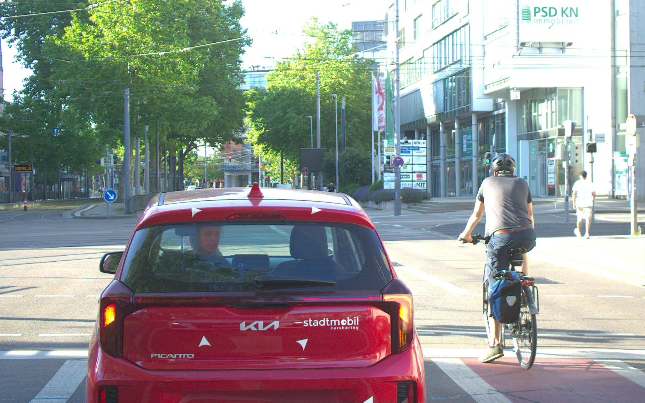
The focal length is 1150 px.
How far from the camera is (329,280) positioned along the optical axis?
518cm

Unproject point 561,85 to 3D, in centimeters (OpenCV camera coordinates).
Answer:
(1397, -642, 6666)

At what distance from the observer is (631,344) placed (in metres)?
11.3

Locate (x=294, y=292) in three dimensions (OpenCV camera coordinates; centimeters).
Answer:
(-12, 43, 517)

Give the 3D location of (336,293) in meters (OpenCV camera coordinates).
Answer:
(0.07, 0.43, 5.16)

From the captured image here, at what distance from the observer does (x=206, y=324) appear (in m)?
5.08

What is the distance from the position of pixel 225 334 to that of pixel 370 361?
2.16 ft

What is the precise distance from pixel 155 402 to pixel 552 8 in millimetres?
63656

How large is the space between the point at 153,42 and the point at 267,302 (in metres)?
58.8

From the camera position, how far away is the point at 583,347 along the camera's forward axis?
11.1m

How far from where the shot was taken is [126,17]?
62.5 m

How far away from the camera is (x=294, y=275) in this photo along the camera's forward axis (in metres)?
5.20

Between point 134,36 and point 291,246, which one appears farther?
point 134,36

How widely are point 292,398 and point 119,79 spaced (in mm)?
61009

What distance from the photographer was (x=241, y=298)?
5148 mm

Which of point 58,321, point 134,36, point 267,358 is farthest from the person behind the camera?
point 134,36

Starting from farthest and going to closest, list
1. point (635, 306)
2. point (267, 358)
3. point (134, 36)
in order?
point (134, 36) → point (635, 306) → point (267, 358)

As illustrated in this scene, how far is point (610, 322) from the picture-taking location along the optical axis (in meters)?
13.0

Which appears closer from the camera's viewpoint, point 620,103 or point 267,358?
point 267,358

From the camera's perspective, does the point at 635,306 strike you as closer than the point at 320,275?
No

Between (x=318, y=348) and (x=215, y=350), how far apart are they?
0.46m

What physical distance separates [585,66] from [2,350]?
59825mm

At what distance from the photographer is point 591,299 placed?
15703mm
